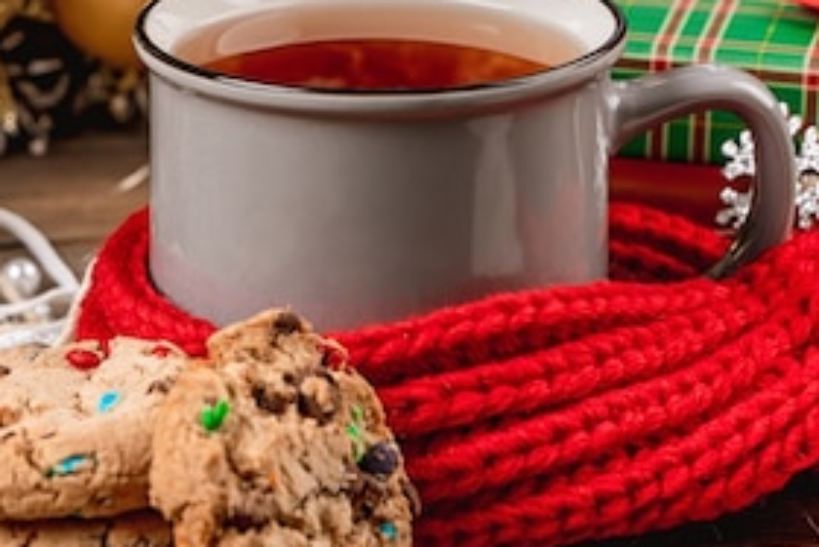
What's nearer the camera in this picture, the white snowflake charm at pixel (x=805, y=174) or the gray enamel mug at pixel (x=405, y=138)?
The gray enamel mug.

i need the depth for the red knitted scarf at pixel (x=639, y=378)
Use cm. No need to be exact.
The camera is 67 cm from the red knitted scarf at pixel (x=639, y=378).

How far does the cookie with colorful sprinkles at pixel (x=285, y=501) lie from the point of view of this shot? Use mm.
The cookie with colorful sprinkles at pixel (x=285, y=501) sits about 604 mm away.

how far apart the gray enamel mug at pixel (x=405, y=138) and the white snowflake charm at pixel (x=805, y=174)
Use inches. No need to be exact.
roughly 5 in

